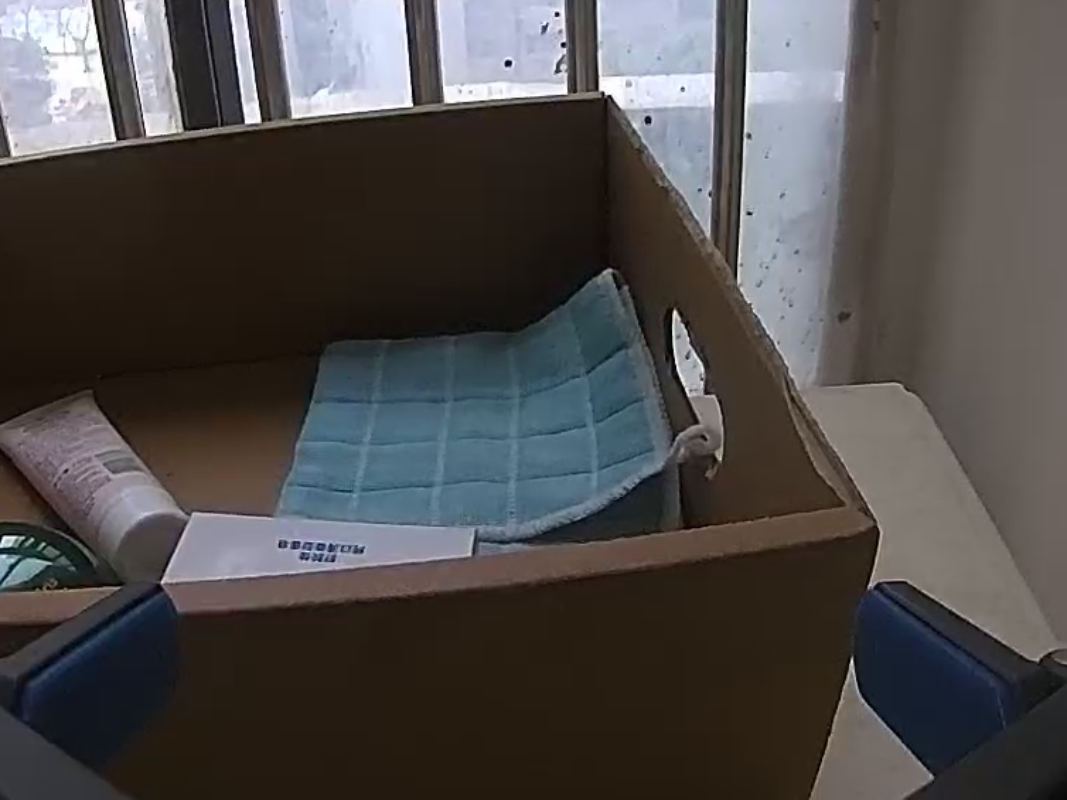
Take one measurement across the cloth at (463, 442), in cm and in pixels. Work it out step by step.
Actual size ≈ 14.5 cm
Endpoints: (281, 492), (659, 390)
Apparent size = √((659 − 281)² + (492 − 390)²) = 392 px
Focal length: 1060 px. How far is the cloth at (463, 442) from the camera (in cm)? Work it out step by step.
Distance from the camera = focal length × actual size ÷ apparent size = 1060 × 14.5 ÷ 392 = 39.2 cm
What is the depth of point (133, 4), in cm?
73.2
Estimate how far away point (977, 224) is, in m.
0.807
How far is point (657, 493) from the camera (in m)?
0.353
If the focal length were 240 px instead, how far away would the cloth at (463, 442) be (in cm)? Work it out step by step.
Distance from the camera = focal length × actual size ÷ apparent size = 240 × 14.5 ÷ 392 = 8.9 cm
